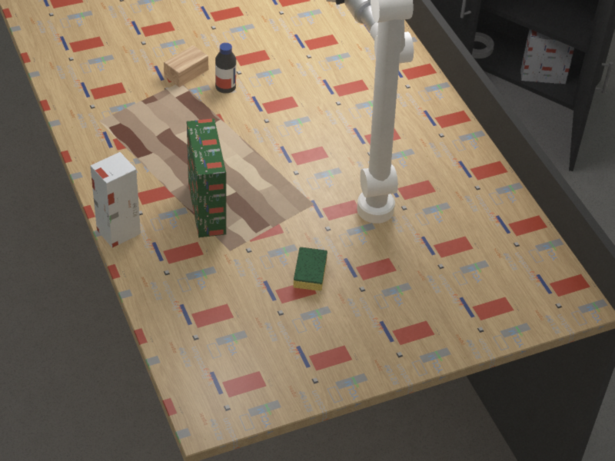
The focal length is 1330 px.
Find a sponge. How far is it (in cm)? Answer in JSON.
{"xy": [310, 269], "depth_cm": 285.2}
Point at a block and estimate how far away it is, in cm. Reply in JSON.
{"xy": [186, 66], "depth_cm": 325.7}
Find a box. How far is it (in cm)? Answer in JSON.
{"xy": [115, 199], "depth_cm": 281.0}
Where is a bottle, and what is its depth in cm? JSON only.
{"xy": [225, 69], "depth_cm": 321.2}
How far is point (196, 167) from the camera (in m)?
2.81
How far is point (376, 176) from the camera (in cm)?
291.0
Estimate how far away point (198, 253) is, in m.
2.91
